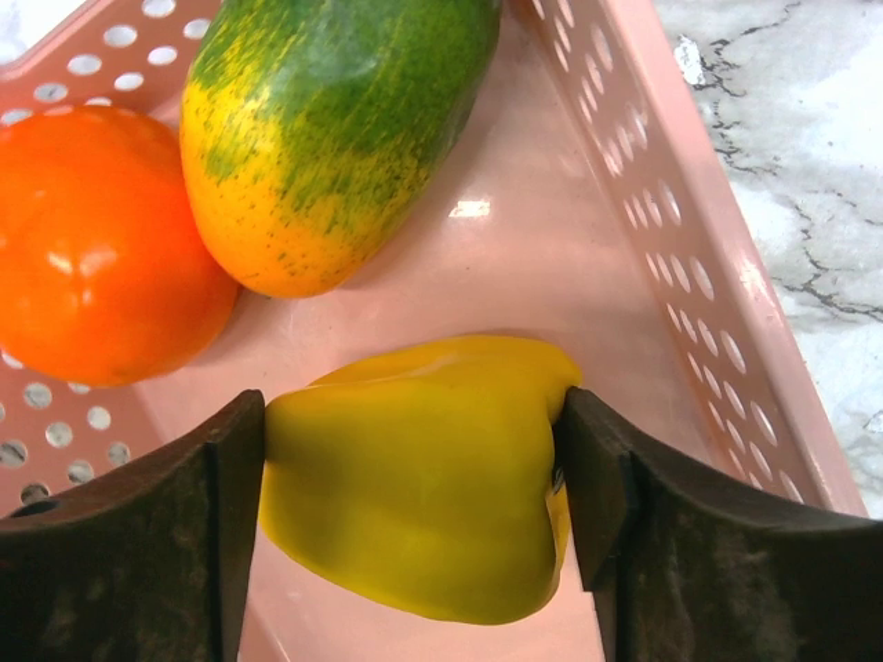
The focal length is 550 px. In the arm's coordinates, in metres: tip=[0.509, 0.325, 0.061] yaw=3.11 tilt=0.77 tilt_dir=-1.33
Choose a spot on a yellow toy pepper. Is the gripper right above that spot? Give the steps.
Yellow toy pepper: pixel (414, 483)
Going straight down, the gripper lands at: (419, 400)
Offset right in the picture ~ 0.009 m
Offset up in the picture ~ -0.008 m
Picture right, in the arm's axes = (cos(yaw), sin(yaw)) = (cos(3.11), sin(3.11)) = (-1.000, 0.032)
Picture up, in the arm's axes = (-sin(yaw), cos(yaw)) = (-0.032, -1.000)
Move = offset right * picture right + offset up * picture up = 0.009 * (-1.000, 0.032) + (-0.008) * (-0.032, -1.000) = (-0.009, 0.008) m
New position = tip + move = (0.509, 0.325) + (-0.009, 0.008) = (0.500, 0.333) m
Distance to move = sqrt((-0.009)**2 + 0.008**2) = 0.012 m
Lined up (within 0.02 m)? 0.012 < 0.02, so yes
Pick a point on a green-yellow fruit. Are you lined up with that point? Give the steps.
Green-yellow fruit: pixel (324, 131)
Going straight down, the gripper lands at: (419, 400)
Offset right in the picture ~ -0.014 m
Offset up in the picture ~ 0.067 m
Picture right, in the arm's axes = (cos(yaw), sin(yaw)) = (cos(3.11), sin(3.11)) = (-1.000, 0.032)
Picture up, in the arm's axes = (-sin(yaw), cos(yaw)) = (-0.032, -1.000)
Move = offset right * picture right + offset up * picture up = -0.014 * (-1.000, 0.032) + 0.067 * (-0.032, -1.000) = (0.012, -0.067) m
New position = tip + move = (0.509, 0.325) + (0.012, -0.067) = (0.521, 0.258) m
Distance to move = sqrt(0.012**2 + (-0.067)**2) = 0.068 m
Lined up (within 0.02 m)? 0.068 >= 0.02, so no
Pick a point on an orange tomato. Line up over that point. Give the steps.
Orange tomato: pixel (97, 262)
Going straight down, the gripper lands at: (419, 400)
Offset right in the picture ~ -0.088 m
Offset up in the picture ~ 0.038 m
Picture right, in the arm's axes = (cos(yaw), sin(yaw)) = (cos(3.11), sin(3.11)) = (-1.000, 0.032)
Picture up, in the arm's axes = (-sin(yaw), cos(yaw)) = (-0.032, -1.000)
Move = offset right * picture right + offset up * picture up = -0.088 * (-1.000, 0.032) + 0.038 * (-0.032, -1.000) = (0.087, -0.041) m
New position = tip + move = (0.509, 0.325) + (0.087, -0.041) = (0.596, 0.284) m
Distance to move = sqrt(0.087**2 + (-0.041)**2) = 0.096 m
Lined up to begin with (within 0.02 m)? 0.096 >= 0.02, so no
